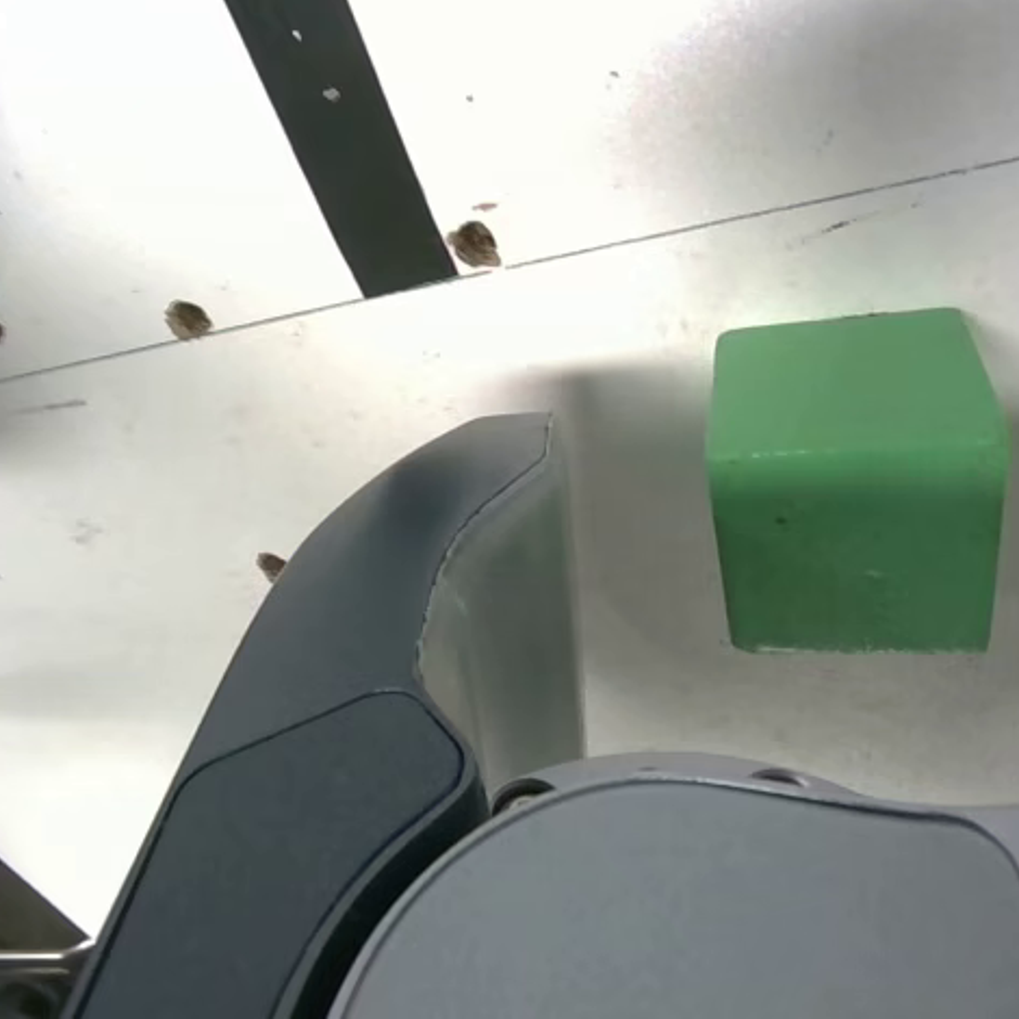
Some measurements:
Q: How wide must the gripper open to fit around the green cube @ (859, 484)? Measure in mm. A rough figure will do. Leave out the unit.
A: 37
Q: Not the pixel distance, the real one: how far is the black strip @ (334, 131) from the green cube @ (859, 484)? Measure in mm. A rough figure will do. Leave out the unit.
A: 102
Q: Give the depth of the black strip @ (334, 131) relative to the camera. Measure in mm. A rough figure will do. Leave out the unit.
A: 141
